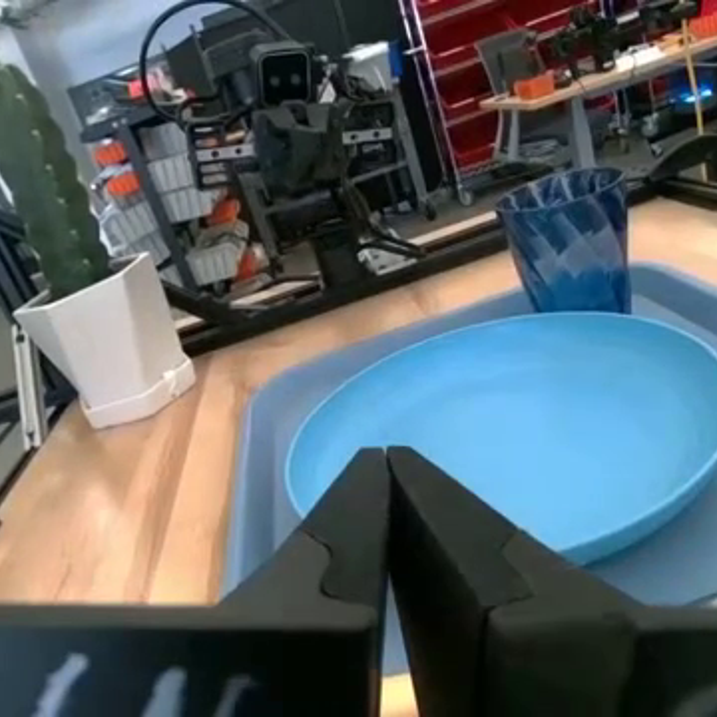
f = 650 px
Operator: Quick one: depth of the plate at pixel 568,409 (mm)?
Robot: 392 millimeters
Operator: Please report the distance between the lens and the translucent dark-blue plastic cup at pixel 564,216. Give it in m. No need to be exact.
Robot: 0.42 meters
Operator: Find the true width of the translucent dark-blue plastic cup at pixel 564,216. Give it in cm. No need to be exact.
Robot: 7 centimeters
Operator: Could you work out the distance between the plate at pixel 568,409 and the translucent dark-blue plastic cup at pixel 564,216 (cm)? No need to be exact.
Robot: 13 centimeters
